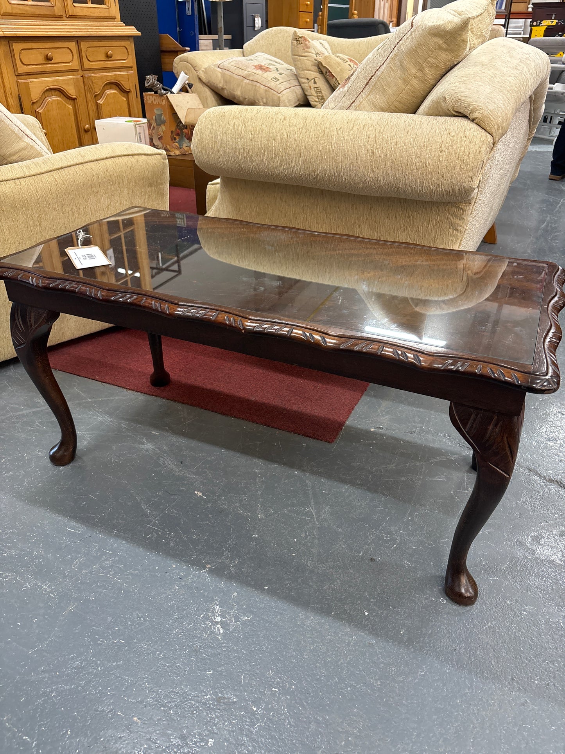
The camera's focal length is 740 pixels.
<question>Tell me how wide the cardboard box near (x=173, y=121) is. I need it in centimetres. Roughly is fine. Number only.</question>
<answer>27</answer>
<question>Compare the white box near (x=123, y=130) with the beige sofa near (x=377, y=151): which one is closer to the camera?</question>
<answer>beige sofa</answer>
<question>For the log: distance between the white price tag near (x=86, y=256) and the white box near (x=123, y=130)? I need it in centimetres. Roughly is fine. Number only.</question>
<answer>190</answer>
